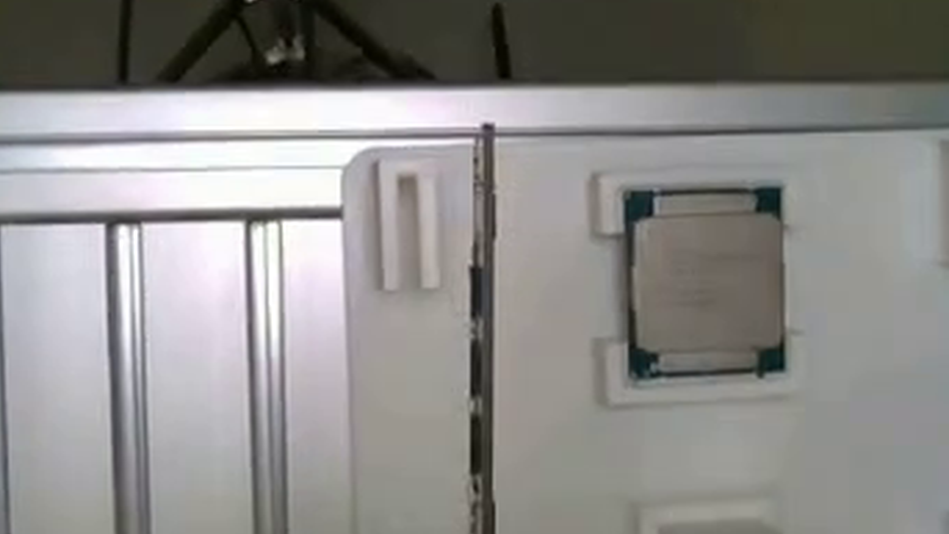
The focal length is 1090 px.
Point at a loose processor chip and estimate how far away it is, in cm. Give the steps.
Location: (704, 283)
Endpoints: (704, 186), (704, 374)
Size in pixels = 374 − 186 = 188 px
Actual size ≈ 5.2 cm
Distance from the camera = focal length × actual size ÷ size in pixels = 1090 × 5.2 ÷ 188 = 30.1 cm
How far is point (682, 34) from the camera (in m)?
1.183
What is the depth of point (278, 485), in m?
0.310
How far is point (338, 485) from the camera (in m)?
0.310
